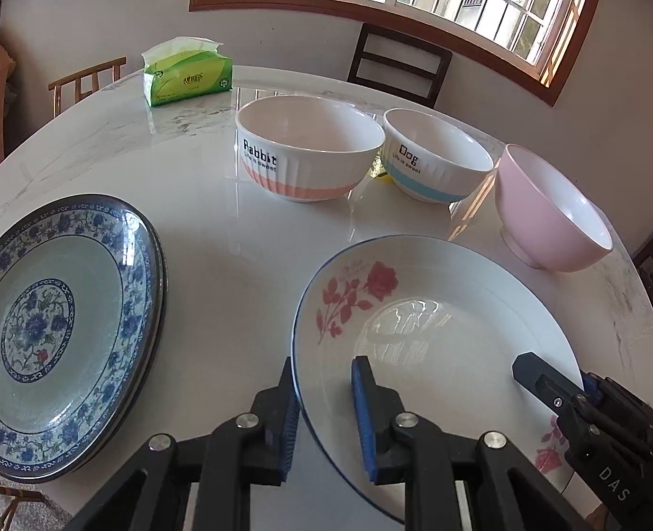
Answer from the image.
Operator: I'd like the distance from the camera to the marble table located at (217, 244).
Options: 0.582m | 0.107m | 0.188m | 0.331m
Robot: 0.188m
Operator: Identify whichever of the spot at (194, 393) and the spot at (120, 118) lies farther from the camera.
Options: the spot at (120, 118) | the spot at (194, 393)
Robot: the spot at (120, 118)
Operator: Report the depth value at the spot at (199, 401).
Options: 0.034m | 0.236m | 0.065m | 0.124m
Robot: 0.124m
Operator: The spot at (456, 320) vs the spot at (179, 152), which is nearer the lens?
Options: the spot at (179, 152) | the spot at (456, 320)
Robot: the spot at (456, 320)
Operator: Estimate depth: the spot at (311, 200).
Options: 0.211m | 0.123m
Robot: 0.211m
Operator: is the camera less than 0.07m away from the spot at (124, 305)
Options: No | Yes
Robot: No
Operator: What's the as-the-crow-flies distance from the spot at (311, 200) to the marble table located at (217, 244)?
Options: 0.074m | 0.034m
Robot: 0.074m
